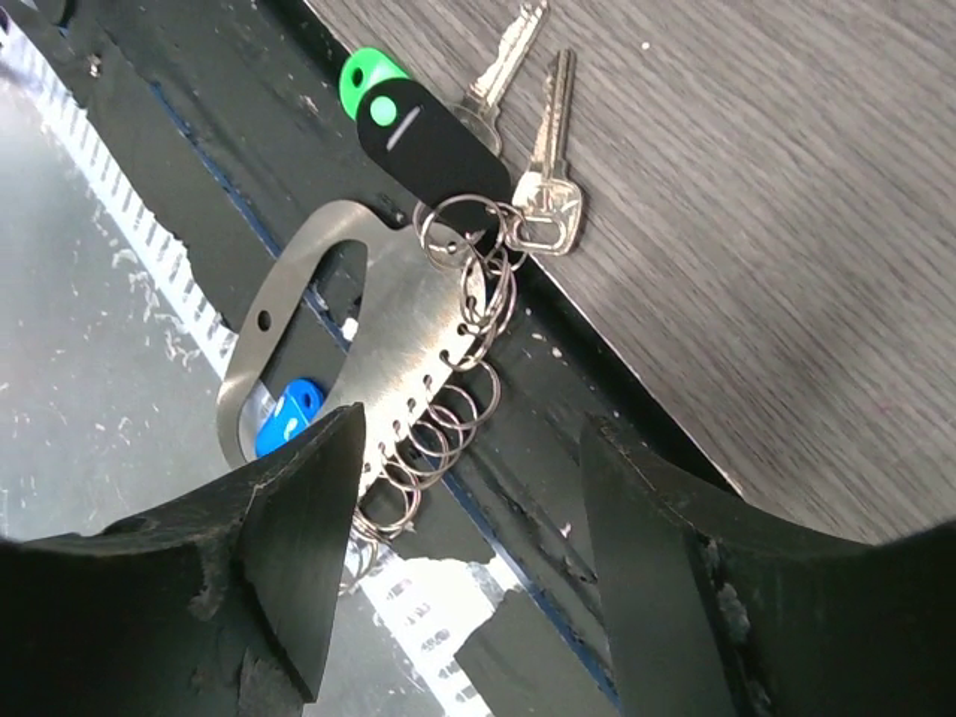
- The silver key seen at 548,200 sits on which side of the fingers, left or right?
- Right.
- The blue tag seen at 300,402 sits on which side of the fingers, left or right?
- Left.
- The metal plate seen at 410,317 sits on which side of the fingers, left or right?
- Left.
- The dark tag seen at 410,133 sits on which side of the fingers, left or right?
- Left.
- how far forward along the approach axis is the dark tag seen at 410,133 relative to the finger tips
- 5.3 cm.
